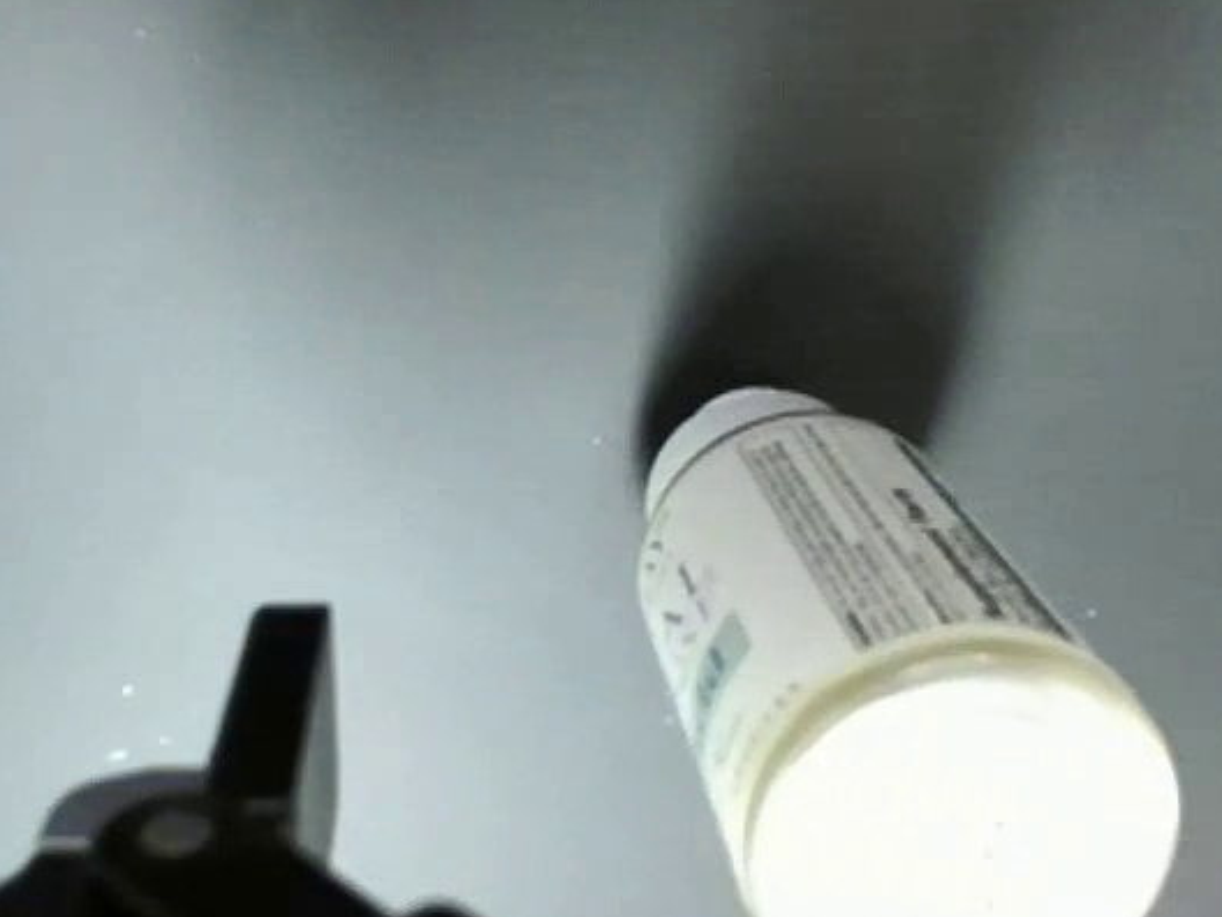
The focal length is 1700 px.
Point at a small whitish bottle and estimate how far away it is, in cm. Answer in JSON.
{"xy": [845, 561], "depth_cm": 21.4}
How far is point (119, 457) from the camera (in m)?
0.286
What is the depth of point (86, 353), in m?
0.279
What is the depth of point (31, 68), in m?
0.262
